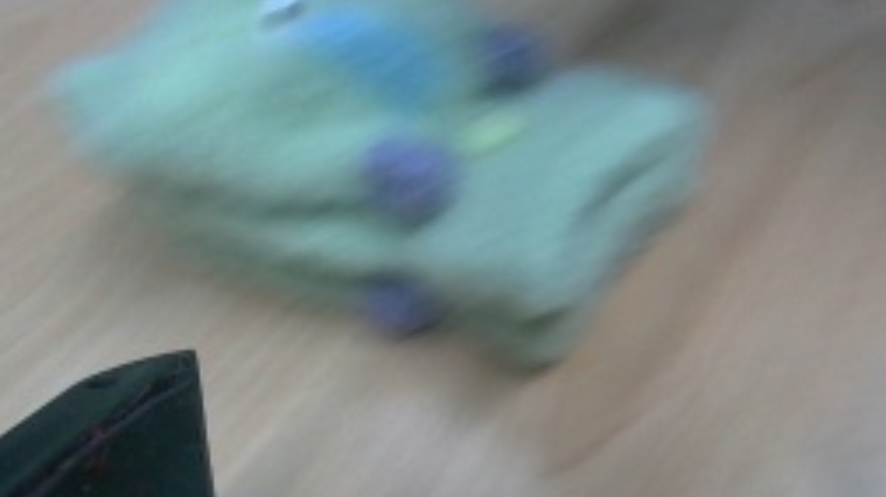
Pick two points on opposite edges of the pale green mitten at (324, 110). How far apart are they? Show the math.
Actual size ≈ 10.3 cm
Endpoints: (149, 23), (625, 261)
Apparent size = √((625 − 149)² + (261 − 23)²) = 532 px
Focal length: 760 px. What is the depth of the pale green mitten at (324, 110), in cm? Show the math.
Distance = focal length × actual size ÷ apparent size = 760 × 10.3 ÷ 532 = 14.7 cm
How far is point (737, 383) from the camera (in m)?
0.15
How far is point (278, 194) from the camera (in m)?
0.14
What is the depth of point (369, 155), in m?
0.14
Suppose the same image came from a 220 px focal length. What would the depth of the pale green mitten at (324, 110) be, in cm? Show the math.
Distance = focal length × actual size ÷ apparent size = 220 × 10.3 ÷ 532 = 4.3 cm
